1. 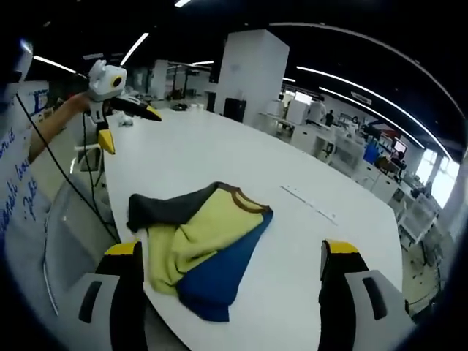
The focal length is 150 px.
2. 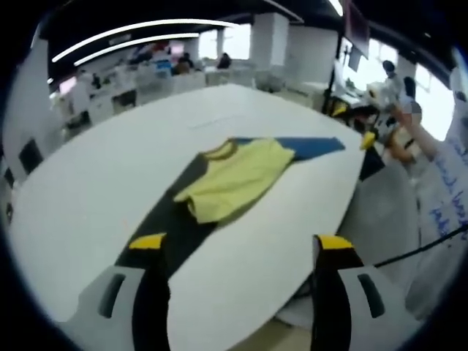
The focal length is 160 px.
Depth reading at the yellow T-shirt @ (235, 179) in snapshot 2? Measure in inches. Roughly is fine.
Approx. 14 in
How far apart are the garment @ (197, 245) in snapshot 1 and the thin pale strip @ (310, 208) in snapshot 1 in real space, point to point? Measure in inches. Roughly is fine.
Approx. 17 in
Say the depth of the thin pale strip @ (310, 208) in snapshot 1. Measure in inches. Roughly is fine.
Approx. 20 in
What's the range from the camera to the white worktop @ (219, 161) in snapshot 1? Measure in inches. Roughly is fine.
Approx. 27 in
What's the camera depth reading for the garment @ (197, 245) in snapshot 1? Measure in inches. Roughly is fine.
Approx. 11 in
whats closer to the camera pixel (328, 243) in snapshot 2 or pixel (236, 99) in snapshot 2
Pixel (328, 243) in snapshot 2
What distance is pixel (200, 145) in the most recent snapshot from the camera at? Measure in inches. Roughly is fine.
Approx. 19 in
